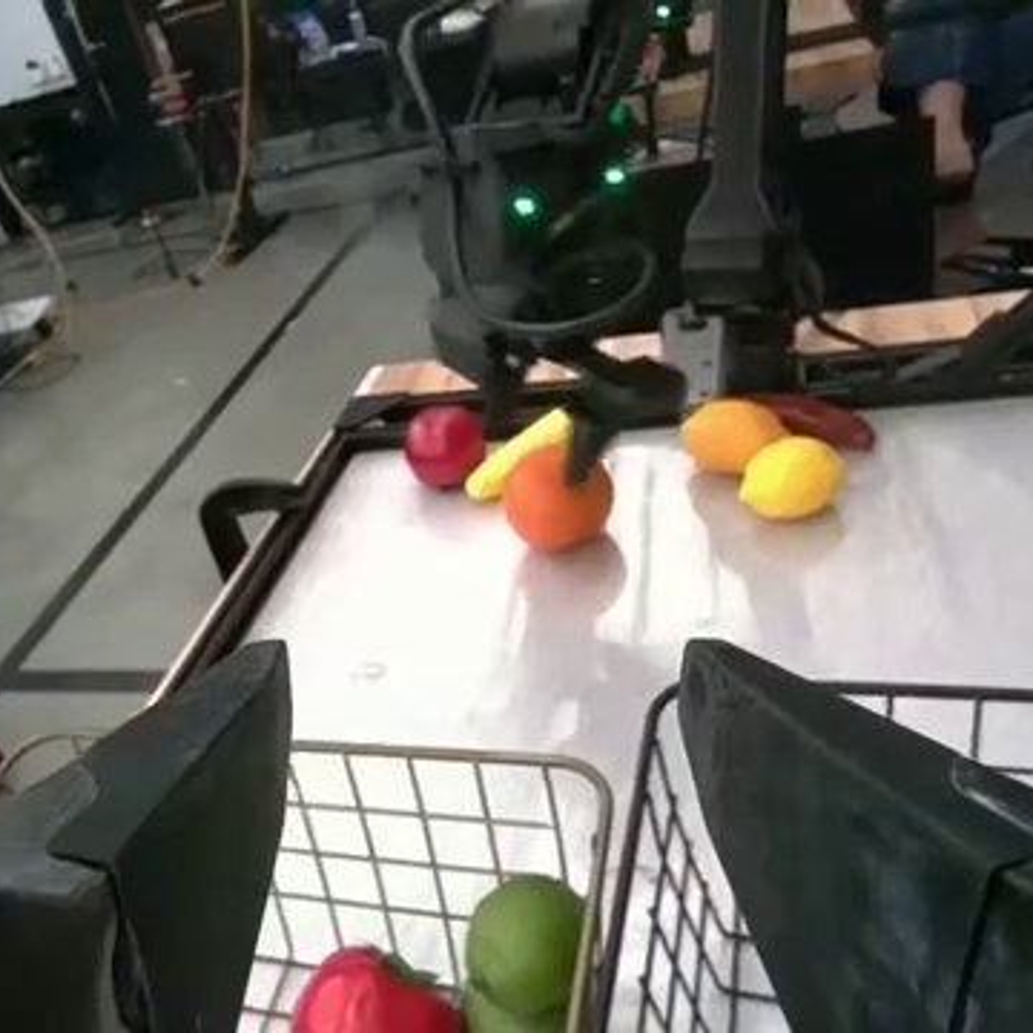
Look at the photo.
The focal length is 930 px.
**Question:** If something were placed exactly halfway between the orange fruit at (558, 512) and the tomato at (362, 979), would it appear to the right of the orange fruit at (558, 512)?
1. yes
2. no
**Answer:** 2.

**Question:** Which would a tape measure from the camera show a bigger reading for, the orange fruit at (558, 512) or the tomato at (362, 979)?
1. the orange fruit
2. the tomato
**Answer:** 1.

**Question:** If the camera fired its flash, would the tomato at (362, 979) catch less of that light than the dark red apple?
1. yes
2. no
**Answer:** 2.

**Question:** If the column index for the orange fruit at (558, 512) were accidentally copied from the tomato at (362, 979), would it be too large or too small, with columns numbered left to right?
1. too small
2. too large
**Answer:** 1.

